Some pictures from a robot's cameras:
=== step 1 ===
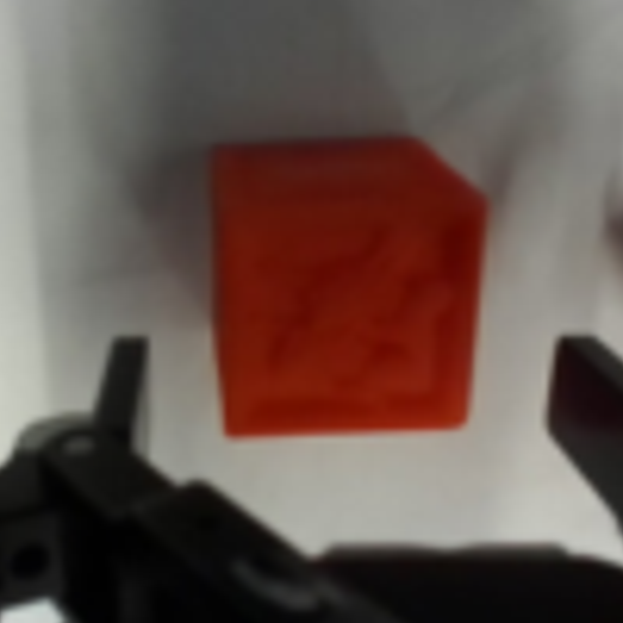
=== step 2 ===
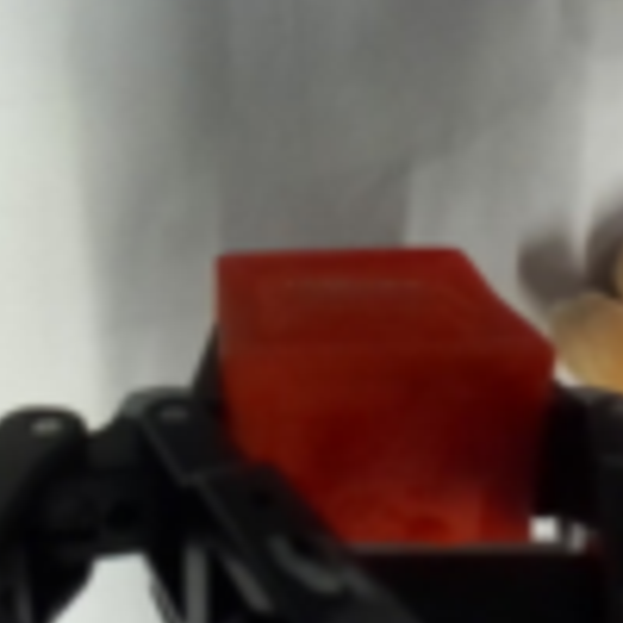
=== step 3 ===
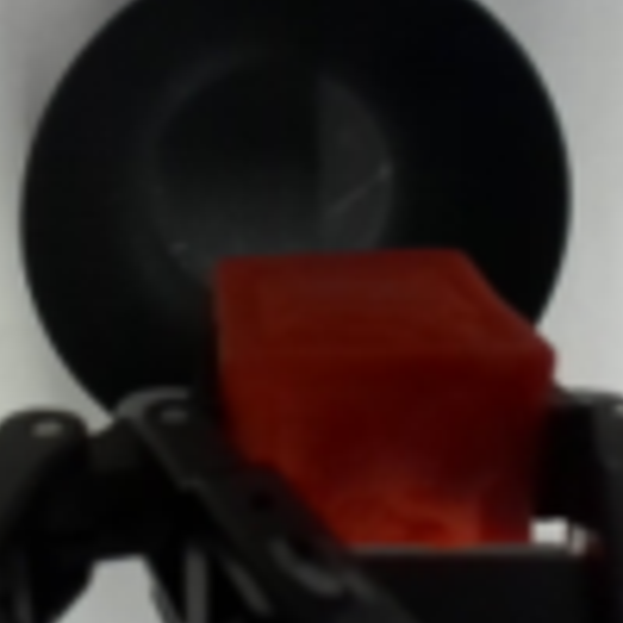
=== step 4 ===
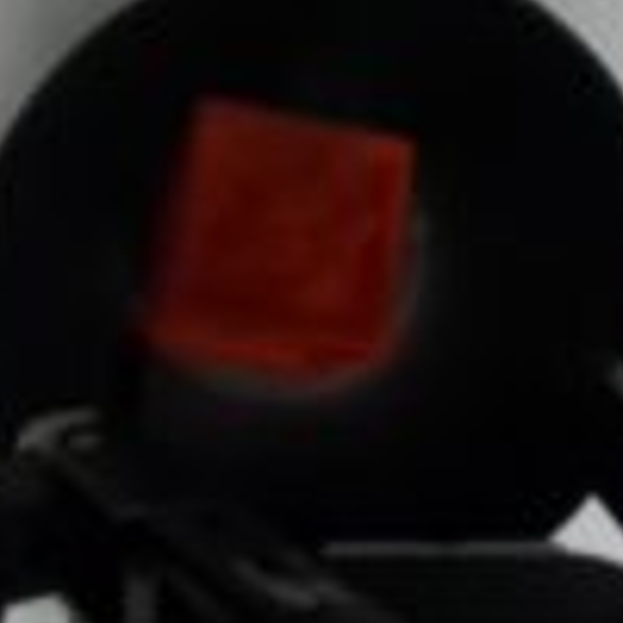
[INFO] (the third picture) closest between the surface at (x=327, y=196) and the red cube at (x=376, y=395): The red cube at (x=376, y=395).
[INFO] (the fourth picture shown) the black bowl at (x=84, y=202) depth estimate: 19 cm.
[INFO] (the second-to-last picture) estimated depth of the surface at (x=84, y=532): 11 cm.
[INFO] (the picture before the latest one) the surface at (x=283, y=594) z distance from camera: 8 cm.
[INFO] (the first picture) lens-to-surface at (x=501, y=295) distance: 23 cm.
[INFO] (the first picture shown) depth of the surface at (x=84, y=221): 20 cm.
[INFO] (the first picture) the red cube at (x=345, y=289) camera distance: 16 cm.
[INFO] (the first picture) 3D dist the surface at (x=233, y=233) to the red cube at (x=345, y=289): 3 cm.
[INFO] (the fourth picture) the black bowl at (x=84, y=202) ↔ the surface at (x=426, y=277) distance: 11 cm.
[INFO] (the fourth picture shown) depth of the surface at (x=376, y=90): 22 cm.
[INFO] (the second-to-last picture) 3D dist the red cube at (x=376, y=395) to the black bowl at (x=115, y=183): 18 cm.
